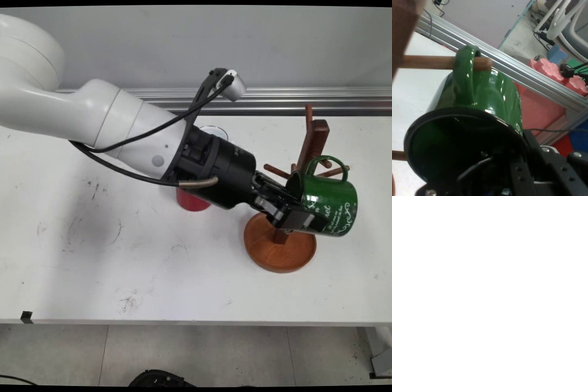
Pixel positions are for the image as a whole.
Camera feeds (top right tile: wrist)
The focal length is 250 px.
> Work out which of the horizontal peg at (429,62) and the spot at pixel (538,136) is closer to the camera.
the horizontal peg at (429,62)
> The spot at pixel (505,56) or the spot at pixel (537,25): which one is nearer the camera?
the spot at pixel (505,56)
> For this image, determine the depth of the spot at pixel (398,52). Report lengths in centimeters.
14.5cm
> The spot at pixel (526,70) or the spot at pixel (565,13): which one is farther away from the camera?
the spot at pixel (565,13)
